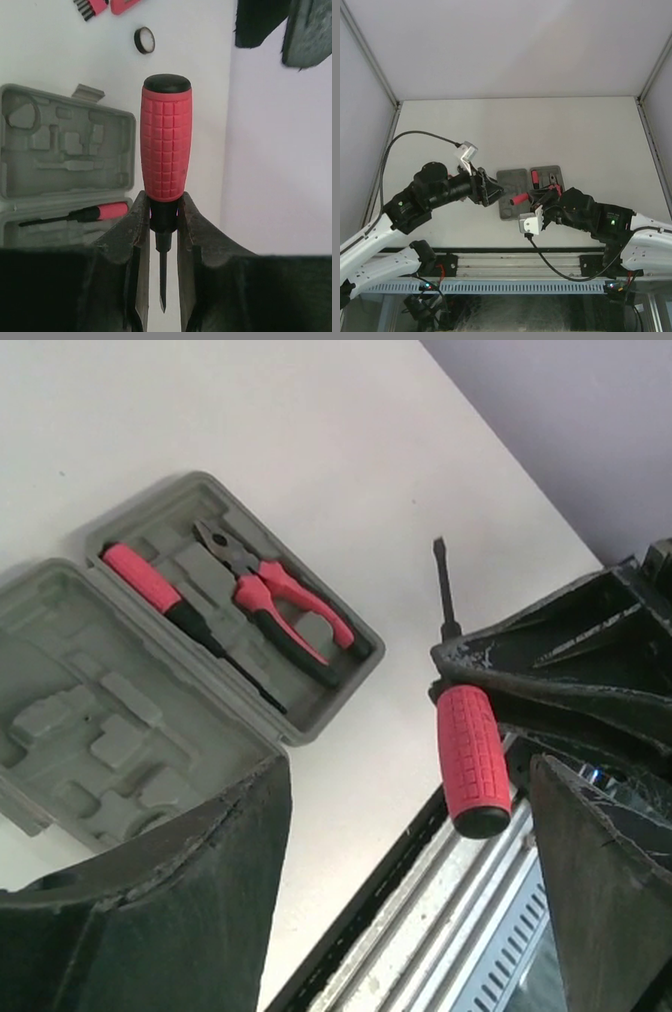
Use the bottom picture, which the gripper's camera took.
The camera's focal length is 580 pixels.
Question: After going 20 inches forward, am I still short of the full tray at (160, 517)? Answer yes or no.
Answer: No

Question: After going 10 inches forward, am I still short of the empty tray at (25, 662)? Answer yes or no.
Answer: No

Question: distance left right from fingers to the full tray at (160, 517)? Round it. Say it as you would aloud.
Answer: Left seven inches

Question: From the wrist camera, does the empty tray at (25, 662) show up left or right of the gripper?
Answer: Left

